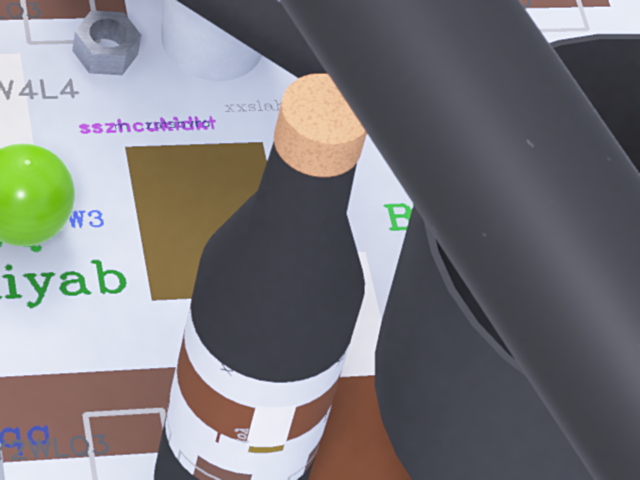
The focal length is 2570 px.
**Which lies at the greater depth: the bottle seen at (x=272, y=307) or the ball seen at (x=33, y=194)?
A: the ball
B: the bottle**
A

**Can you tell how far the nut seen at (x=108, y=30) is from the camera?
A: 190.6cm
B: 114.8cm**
B

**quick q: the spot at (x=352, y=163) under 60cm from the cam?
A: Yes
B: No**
B

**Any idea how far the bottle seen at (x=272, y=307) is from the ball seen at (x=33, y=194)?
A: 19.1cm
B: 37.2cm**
A

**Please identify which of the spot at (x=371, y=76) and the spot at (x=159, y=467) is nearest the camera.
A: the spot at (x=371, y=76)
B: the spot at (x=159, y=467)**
A

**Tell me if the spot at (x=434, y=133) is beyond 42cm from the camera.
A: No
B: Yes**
B

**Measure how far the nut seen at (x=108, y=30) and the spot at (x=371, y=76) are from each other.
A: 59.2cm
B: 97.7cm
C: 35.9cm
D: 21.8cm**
A

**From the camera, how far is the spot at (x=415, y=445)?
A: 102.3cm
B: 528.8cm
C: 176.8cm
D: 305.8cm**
A

